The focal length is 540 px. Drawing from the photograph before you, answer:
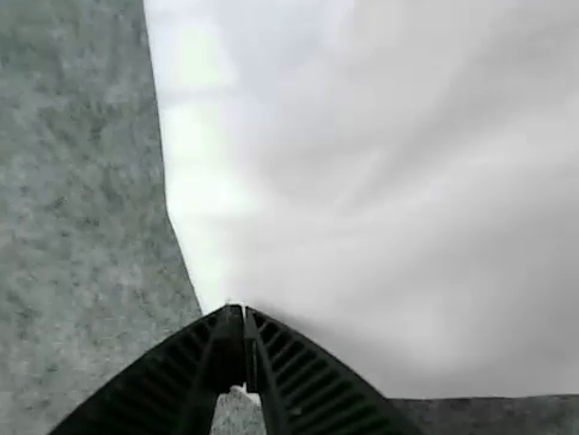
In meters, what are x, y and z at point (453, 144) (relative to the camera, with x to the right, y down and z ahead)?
(0.048, -0.021, 0.162)

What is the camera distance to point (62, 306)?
165mm

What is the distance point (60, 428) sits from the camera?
0.086 meters

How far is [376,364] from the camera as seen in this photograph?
0.172 m

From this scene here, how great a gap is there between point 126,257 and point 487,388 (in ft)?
0.406

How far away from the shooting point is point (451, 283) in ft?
0.558

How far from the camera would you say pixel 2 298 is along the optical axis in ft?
0.536

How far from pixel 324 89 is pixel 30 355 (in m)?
0.122

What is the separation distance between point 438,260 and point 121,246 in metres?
0.097

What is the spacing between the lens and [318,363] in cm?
10.8

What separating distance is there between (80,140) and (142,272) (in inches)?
1.71

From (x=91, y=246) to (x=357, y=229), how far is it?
0.265 ft

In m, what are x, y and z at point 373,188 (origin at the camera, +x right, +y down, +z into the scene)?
(0.025, -0.008, 0.163)

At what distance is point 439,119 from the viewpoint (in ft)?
0.526

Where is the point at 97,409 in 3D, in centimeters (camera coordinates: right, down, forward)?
(-3.3, 3.3, 9.1)

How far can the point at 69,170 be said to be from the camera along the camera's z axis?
0.159m

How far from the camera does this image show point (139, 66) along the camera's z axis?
0.156 m

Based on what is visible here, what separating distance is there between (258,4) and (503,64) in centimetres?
7.1
